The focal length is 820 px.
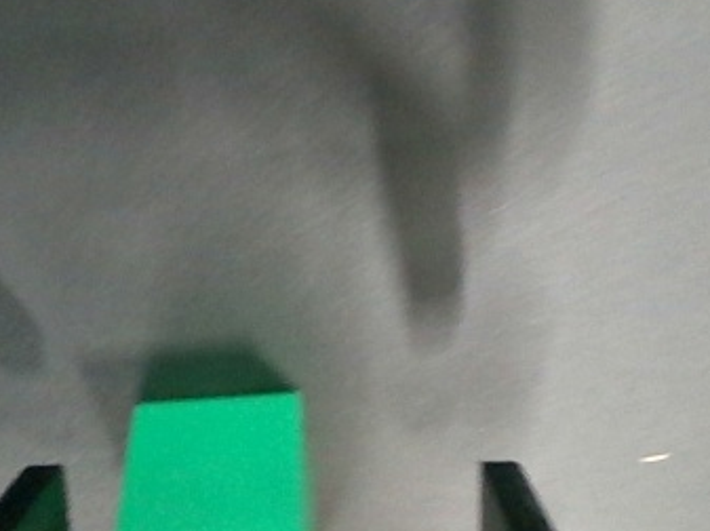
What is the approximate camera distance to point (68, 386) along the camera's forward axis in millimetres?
168

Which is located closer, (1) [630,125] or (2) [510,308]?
(1) [630,125]

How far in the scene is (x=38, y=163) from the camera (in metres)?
0.13

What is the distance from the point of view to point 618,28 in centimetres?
11.9

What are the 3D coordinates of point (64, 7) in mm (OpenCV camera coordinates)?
(-41, -36, 110)

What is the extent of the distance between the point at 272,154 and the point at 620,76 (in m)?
0.06

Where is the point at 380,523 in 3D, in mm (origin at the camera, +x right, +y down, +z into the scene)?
(6, 66, 213)

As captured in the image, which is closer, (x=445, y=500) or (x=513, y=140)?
(x=513, y=140)

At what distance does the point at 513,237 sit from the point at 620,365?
1.84 inches

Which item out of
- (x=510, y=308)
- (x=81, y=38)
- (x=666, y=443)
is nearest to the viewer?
(x=81, y=38)

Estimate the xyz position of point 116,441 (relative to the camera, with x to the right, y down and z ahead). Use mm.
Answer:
(-53, 39, 182)

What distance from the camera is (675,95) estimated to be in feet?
0.42

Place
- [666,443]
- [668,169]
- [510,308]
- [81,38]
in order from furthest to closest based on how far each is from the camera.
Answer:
1. [666,443]
2. [510,308]
3. [668,169]
4. [81,38]

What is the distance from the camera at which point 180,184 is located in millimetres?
133

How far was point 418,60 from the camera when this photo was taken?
0.12m

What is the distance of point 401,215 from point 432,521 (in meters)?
0.10

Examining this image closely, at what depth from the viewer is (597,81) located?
12.5 centimetres

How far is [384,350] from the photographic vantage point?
166mm

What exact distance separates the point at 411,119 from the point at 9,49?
0.199ft

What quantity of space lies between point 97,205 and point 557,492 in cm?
13.4

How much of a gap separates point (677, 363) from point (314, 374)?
0.08m

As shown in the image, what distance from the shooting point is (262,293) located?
153mm

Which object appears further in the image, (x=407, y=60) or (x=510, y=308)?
(x=510, y=308)
